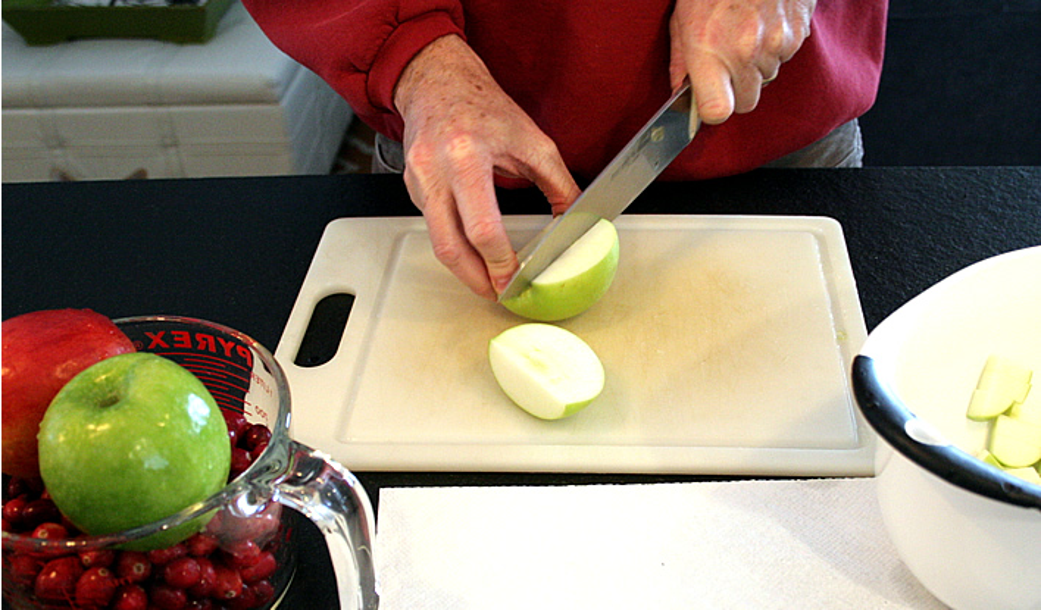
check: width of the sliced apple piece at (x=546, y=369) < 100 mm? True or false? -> true
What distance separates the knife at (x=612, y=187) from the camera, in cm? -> 86.4
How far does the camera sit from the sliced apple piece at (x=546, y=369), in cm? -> 80.7
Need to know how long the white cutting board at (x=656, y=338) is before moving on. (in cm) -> 36.9
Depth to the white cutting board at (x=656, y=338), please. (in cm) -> 86.9
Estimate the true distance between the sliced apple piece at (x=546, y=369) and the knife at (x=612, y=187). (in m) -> 0.136
